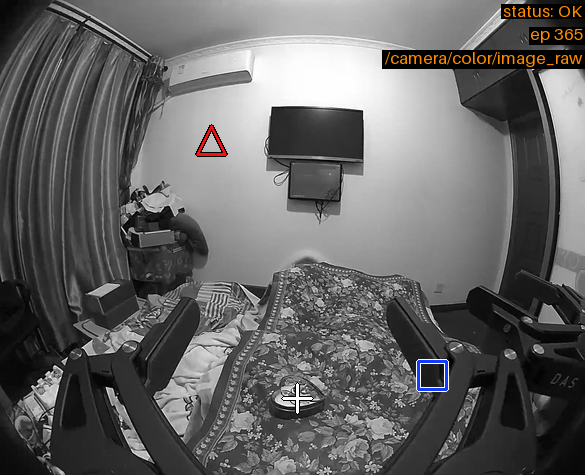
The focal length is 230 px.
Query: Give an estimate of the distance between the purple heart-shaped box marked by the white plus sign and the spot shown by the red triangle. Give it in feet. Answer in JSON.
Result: {"answer_ft": 6.4}
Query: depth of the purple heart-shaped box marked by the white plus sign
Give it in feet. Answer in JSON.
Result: {"answer_ft": 1.1}
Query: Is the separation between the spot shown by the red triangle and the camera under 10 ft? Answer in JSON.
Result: {"answer": true}
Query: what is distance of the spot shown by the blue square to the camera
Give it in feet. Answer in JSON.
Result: {"answer_ft": 0.2}
